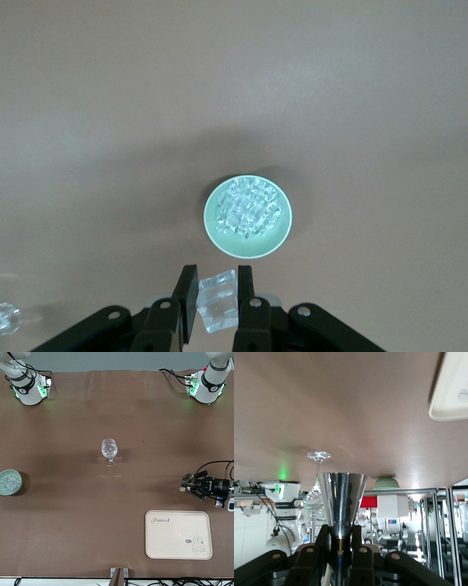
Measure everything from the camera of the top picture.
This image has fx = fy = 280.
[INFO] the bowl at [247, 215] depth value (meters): 0.456
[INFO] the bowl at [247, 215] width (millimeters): 135
